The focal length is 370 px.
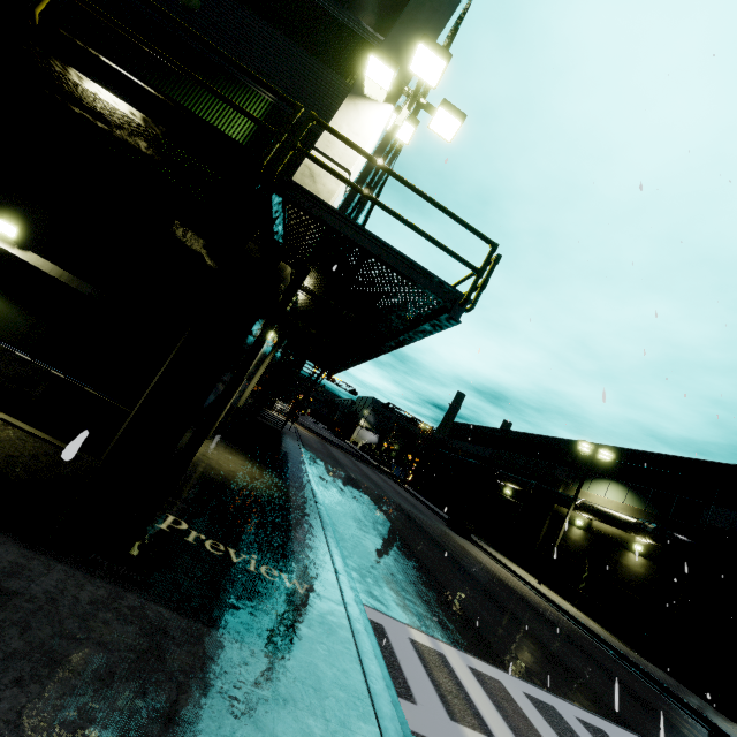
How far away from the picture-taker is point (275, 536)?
7617 mm

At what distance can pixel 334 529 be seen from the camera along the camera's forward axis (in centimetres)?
1128

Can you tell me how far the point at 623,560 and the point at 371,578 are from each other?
2109cm

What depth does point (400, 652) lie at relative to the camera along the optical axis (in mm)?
6375

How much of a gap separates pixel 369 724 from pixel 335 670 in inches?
27.7

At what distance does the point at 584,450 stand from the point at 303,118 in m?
30.1

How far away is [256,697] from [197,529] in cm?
315

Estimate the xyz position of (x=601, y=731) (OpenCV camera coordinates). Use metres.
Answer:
(4.90, 7.63, 7.74)

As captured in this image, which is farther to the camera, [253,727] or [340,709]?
[340,709]

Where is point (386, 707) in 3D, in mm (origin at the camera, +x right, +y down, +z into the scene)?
(209, 3969, 4312)

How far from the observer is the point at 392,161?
1698 centimetres

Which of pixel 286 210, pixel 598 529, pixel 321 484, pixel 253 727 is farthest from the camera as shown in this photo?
pixel 598 529

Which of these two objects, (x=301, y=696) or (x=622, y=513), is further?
(x=622, y=513)

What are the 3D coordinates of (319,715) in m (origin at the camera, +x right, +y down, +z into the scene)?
(-0.49, 3.48, 3.69)

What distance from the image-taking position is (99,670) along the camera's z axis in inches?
115

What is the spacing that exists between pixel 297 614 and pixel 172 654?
2.15 meters

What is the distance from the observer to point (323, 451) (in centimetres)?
3475

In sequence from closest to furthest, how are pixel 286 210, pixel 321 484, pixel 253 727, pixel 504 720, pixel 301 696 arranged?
pixel 253 727 < pixel 301 696 < pixel 286 210 < pixel 504 720 < pixel 321 484

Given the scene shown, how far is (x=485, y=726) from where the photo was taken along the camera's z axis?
562cm

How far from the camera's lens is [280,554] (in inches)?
271

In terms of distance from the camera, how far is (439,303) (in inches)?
229

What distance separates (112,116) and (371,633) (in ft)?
30.8

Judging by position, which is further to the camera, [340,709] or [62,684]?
[340,709]
